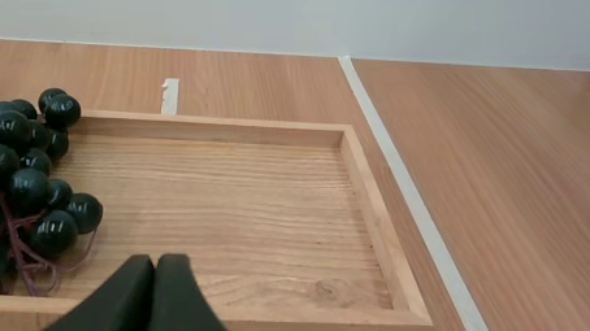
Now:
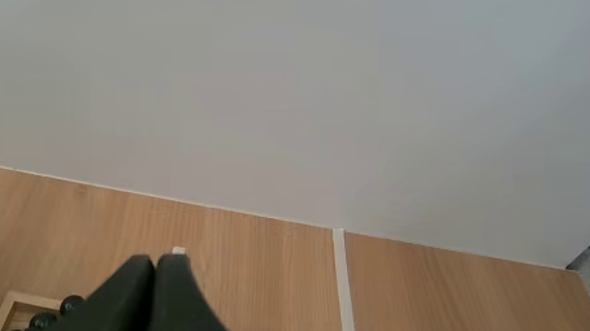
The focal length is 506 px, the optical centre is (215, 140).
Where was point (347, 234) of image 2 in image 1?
[355, 60]
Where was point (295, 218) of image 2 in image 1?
[295, 51]
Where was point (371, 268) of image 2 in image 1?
[387, 81]
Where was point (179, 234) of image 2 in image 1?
[170, 70]
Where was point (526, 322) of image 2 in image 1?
[567, 109]
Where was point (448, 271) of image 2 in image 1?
[471, 80]
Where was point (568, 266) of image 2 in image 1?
out of view
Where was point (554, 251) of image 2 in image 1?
[577, 48]
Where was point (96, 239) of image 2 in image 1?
[76, 79]
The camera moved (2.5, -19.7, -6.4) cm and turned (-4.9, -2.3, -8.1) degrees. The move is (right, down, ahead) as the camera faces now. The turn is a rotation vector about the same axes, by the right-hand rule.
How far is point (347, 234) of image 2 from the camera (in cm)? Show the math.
Same point in image 1: (355, 60)
Lens distortion: small
With the camera's turn undone = (355, 60) rotated by (4.9, 2.3, 8.1) degrees = (393, 37)
Disparity in y = 37 - 234 = -197 px
Pixels from centre = 37 - 140 = -103 px
Depth = (focal length * move down - pixels from centre * move ahead) / disparity = (506 * (-19.7) - (-103) * (-6.4)) / (-197) = (-9968.2 - 659.2) / (-197) = -10627.4 / (-197) = 53.9 cm
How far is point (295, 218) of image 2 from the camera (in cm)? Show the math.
Same point in image 1: (295, 51)
Lens distortion: small
With the camera's turn undone = (295, 51) rotated by (4.9, 2.3, 8.1) degrees = (333, 19)
Disparity in y = 19 - 218 = -199 px
Pixels from centre = 19 - 140 = -121 px
Depth = (focal length * move down - pixels from centre * move ahead) / disparity = (506 * (-19.7) - (-121) * (-6.4)) / (-199) = (-9968.2 - 774.4) / (-199) = -10742.6 / (-199) = 54.0 cm
